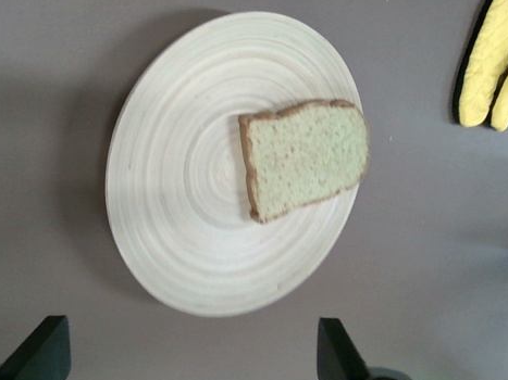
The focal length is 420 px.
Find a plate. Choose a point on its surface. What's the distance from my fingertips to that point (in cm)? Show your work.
Where the fingertips would meet: at (193, 342), depth ≈ 16.4 cm
Plate: at (178, 179), depth ≈ 40.9 cm
Ahead = object depth - fingertip depth = 40.9 - 16.4 = 24.5 cm
Right of the fingertips ≈ -2.9 cm
Down from the fingertips ≈ -6.6 cm
Distance = sqrt(ahead^2 + right^2 + down^2) = sqrt(24.5^2 + (-2.9)^2 + (-6.6)^2) = 25.5 cm
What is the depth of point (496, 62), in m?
0.655
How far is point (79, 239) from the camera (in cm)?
38.4
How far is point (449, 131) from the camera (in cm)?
66.4
